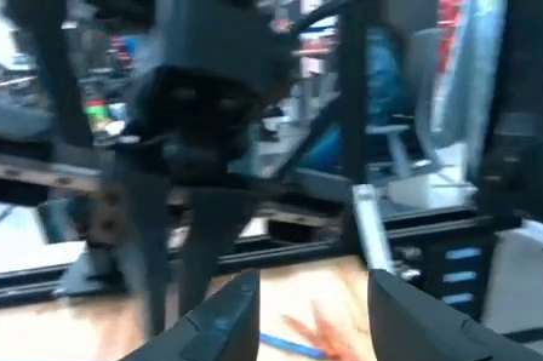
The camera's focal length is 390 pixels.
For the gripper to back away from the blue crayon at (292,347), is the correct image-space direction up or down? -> up
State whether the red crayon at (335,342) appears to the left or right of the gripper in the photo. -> right
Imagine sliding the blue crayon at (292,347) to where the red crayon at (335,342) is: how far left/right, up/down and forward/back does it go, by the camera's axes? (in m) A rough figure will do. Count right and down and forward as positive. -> (+0.05, +0.00, +0.00)
